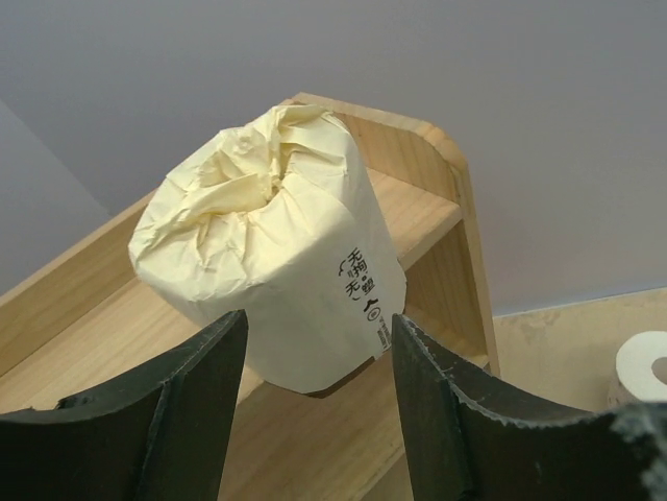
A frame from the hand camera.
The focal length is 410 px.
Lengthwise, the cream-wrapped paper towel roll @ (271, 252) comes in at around 14 centimetres.
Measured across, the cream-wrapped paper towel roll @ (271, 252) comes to 9 centimetres.
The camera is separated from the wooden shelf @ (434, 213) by 29 centimetres.
